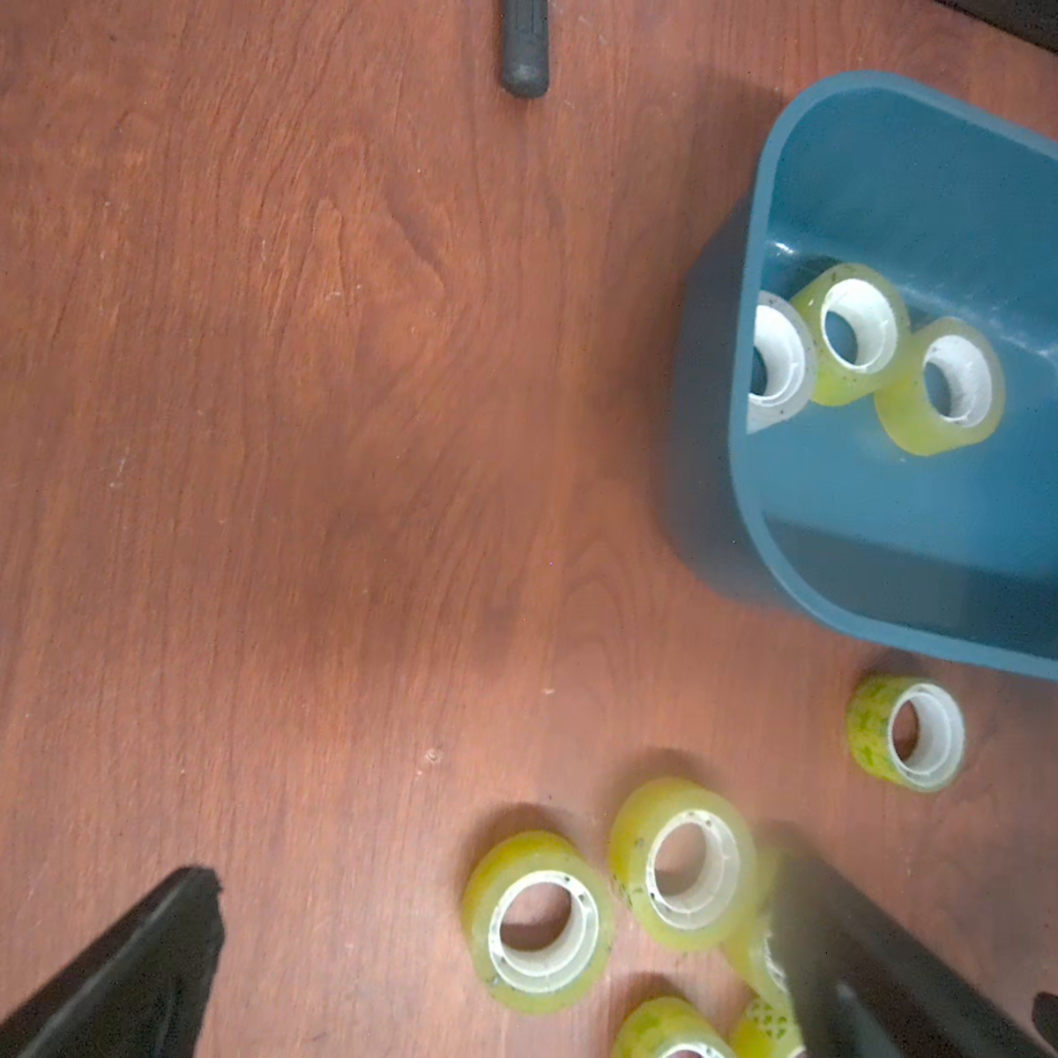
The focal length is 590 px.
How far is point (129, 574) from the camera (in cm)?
18.6
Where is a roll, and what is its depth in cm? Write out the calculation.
Position in the image: (536, 982)
Endpoints: (468, 943), (609, 900)
Span in pixels = √((609 - 468)² + (943 - 900)²) = 147 px
Actual span ≈ 4.7 cm
Distance from the camera = focal length · actual span / span in pixels = 590 · 4.7 / 147 = 18.9 cm
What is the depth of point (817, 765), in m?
0.232
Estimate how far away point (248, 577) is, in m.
0.194
